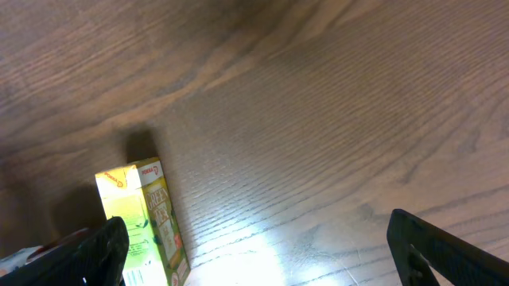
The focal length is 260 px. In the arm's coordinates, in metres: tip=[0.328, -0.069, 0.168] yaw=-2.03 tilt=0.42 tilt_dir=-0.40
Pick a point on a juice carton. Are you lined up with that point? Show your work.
Juice carton: pixel (131, 185)
Going straight down, the gripper lands at: (257, 173)
Gap right in the image ≈ -0.108 m
Gap up in the image ≈ -0.005 m
Image right, in the arm's axes = (cos(yaw), sin(yaw)) = (cos(-2.03), sin(-2.03)) = (-0.443, -0.896)
Image up, in the arm's axes = (-sin(yaw), cos(yaw)) = (0.896, -0.443)
Move = gap right × image right + gap up × image up = -0.108 × (-0.443, -0.896) + (-0.005) × (0.896, -0.443) = (0.043, 0.099) m
Target = tip + move = (0.328, -0.069) + (0.043, 0.099) = (0.371, 0.030) m
Length of the move = √(0.043² + 0.099²) = 0.108 m
Lined up (within 0.02 m)? 0.108 ≥ 0.02, so no
